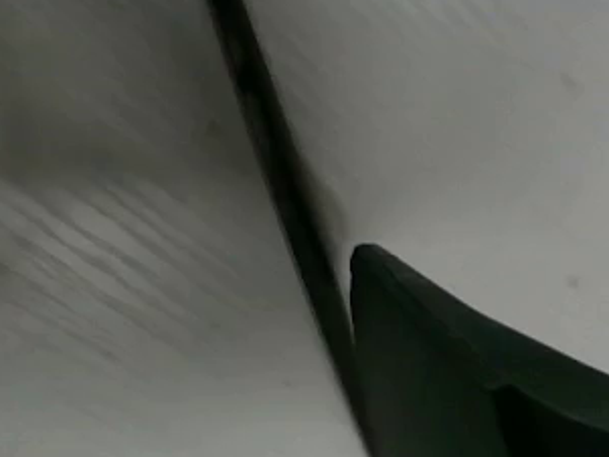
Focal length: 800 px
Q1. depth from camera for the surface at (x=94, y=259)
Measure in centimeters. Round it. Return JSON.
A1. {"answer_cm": 15}

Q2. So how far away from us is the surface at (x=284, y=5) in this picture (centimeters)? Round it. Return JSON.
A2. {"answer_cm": 13}

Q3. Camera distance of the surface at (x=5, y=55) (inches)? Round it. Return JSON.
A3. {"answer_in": 5}

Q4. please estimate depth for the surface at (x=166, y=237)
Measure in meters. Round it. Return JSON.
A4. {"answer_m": 0.15}

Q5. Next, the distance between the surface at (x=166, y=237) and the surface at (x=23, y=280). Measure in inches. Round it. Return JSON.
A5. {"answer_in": 1}

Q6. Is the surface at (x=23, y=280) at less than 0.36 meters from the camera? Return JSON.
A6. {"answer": true}

